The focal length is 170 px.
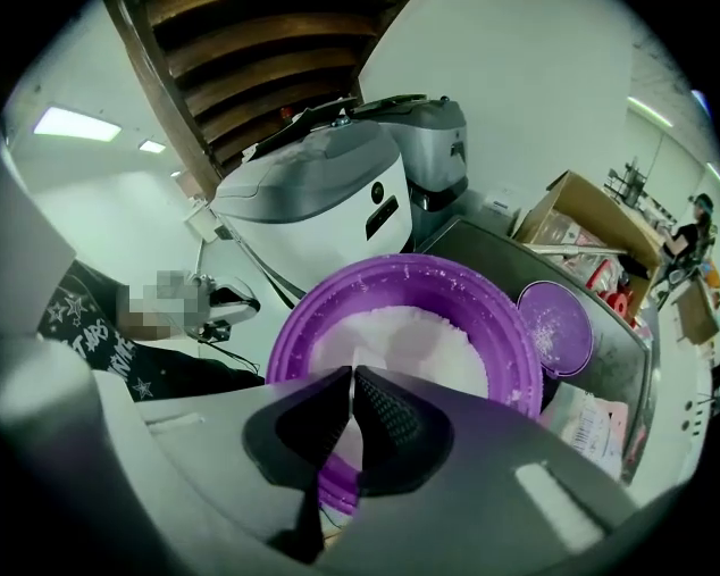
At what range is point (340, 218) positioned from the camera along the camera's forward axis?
341 millimetres

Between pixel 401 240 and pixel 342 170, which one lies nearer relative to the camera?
pixel 342 170

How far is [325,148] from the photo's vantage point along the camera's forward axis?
10.25 inches

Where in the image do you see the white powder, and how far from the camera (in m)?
(410, 331), 0.166 m

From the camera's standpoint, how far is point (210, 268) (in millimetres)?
2398

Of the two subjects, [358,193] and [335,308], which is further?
[358,193]

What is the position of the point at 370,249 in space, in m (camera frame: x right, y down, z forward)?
(0.029, -0.103, 0.451)

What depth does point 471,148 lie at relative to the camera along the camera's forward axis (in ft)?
2.410

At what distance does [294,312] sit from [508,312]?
0.148m

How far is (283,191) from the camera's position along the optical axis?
0.885ft

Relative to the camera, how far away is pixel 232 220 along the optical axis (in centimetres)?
35.3

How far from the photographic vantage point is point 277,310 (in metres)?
1.463

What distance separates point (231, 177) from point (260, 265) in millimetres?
287

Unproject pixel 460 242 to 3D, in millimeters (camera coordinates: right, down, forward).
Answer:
(216, -97, 333)

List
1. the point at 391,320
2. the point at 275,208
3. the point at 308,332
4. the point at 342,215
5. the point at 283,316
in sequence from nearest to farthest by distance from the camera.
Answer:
the point at 308,332 < the point at 391,320 < the point at 275,208 < the point at 342,215 < the point at 283,316

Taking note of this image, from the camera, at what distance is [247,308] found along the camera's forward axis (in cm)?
22.9

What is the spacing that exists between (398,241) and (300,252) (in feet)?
1.072
